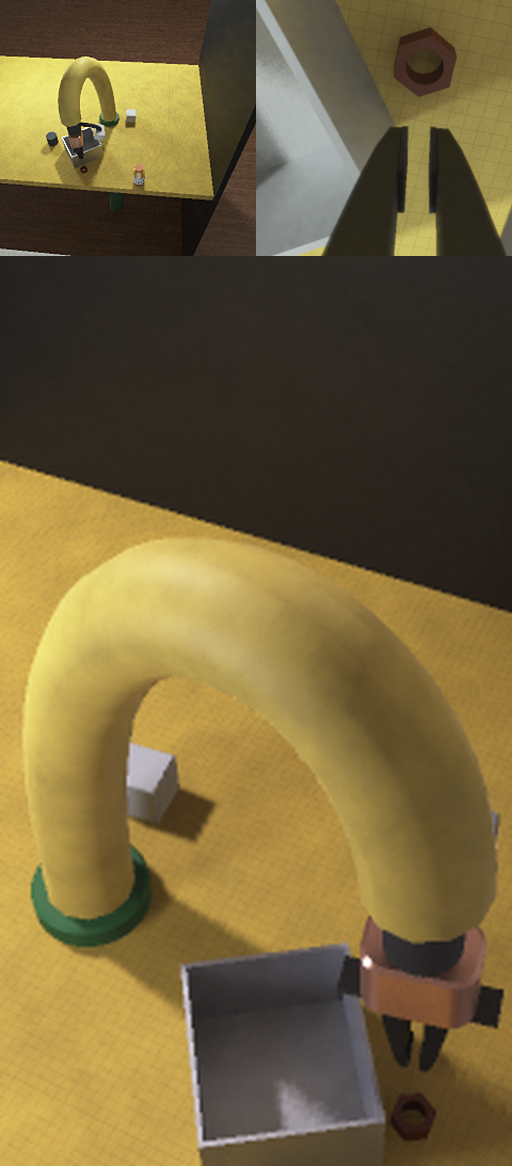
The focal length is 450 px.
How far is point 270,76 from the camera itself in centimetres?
21.4

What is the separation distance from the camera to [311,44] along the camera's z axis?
15.1cm

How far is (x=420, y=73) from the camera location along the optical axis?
8.31 inches

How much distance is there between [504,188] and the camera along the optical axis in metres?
0.241

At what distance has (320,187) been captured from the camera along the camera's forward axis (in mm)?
199

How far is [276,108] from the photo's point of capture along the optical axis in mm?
222
